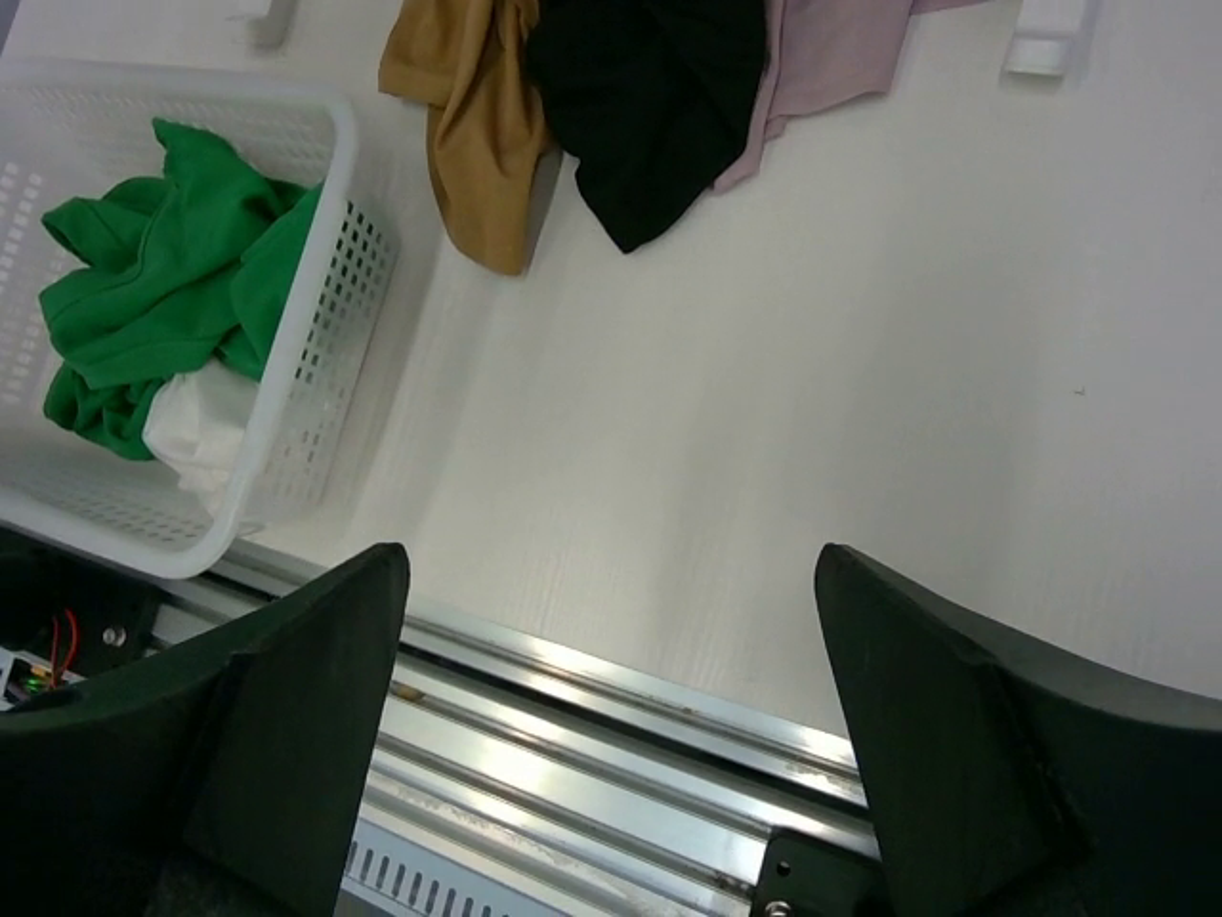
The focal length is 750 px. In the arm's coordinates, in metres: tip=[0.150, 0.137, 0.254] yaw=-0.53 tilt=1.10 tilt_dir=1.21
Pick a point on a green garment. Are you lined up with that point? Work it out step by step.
Green garment: at (188, 253)
Going straight down, the gripper lands at: (773, 594)
Offset right in the image ≈ -0.307 m
Offset up in the image ≈ 0.195 m
Image right, in the arm's axes = (cos(yaw), sin(yaw)) = (cos(-0.53), sin(-0.53)) = (0.863, -0.506)
Image up, in the arm's axes = (-sin(yaw), cos(yaw)) = (0.506, 0.863)
Move = offset right * image right + offset up * image up = -0.307 * (0.863, -0.506) + 0.195 * (0.506, 0.863) = (-0.166, 0.324) m
New position = tip + move = (0.150, 0.137) + (-0.166, 0.324) = (-0.016, 0.461) m
Length of the move = sqrt((-0.166)^2 + 0.324^2) = 0.364 m
Lined up (within 0.02 m)? 0.364 >= 0.02, so no
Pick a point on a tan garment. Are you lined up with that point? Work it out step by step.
Tan garment: at (451, 58)
Going straight down, the gripper lands at: (773, 594)
Offset right in the image ≈ -0.175 m
Offset up in the image ≈ 0.330 m
Image right, in the arm's axes = (cos(yaw), sin(yaw)) = (cos(-0.53), sin(-0.53)) = (0.863, -0.506)
Image up, in the arm's axes = (-sin(yaw), cos(yaw)) = (0.506, 0.863)
Move = offset right * image right + offset up * image up = -0.175 * (0.863, -0.506) + 0.330 * (0.506, 0.863) = (0.016, 0.373) m
New position = tip + move = (0.150, 0.137) + (0.016, 0.373) = (0.166, 0.510) m
Length of the move = sqrt(0.016^2 + 0.373^2) = 0.373 m
Lined up (within 0.02 m)? 0.373 >= 0.02, so no
